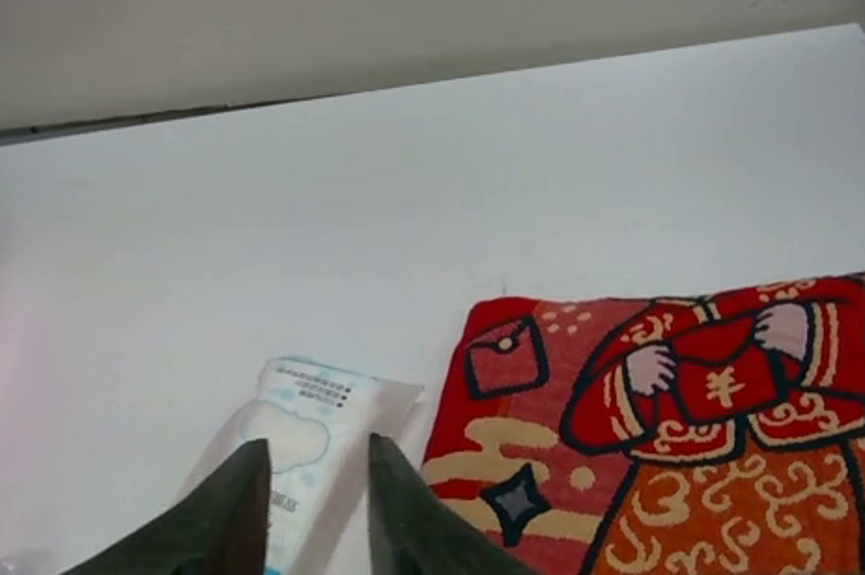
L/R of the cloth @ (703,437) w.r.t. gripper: Right
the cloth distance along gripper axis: 10.2 centimeters
